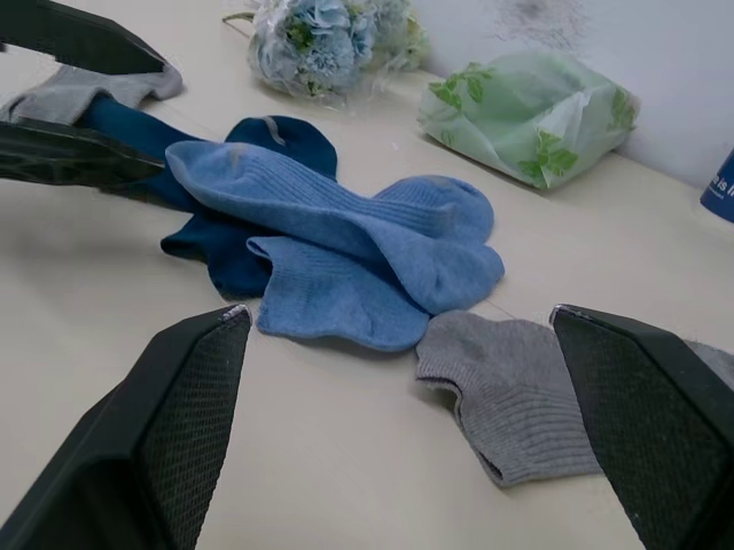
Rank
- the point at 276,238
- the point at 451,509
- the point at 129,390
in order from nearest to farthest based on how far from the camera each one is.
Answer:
the point at 129,390 < the point at 451,509 < the point at 276,238

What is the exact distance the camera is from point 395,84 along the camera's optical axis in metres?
0.554

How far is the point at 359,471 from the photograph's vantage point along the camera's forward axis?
17.0 centimetres

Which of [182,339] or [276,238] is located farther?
[276,238]

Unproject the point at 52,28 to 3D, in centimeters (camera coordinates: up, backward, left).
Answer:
(11.3, -20.3, 14.4)

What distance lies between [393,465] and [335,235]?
0.411 ft

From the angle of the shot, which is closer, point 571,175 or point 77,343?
point 77,343

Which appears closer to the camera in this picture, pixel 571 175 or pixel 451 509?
pixel 451 509

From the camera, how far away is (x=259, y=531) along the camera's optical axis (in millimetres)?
145

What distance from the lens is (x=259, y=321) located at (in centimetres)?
21.3

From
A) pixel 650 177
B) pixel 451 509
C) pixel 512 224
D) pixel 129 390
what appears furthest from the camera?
pixel 650 177

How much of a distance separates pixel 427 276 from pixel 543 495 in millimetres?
118

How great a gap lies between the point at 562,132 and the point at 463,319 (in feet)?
0.756

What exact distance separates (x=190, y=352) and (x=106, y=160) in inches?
6.15

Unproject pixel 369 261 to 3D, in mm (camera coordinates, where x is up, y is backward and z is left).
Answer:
(7, -261, -2)

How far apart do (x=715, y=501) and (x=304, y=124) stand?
0.364m

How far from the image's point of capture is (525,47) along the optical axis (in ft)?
1.893

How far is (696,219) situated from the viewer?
0.450m

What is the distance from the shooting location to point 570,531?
0.169 metres

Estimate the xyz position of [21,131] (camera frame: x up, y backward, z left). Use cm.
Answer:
(5.5, -16.8, 13.1)

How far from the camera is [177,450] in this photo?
0.064 m

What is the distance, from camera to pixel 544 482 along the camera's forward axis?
0.183 m
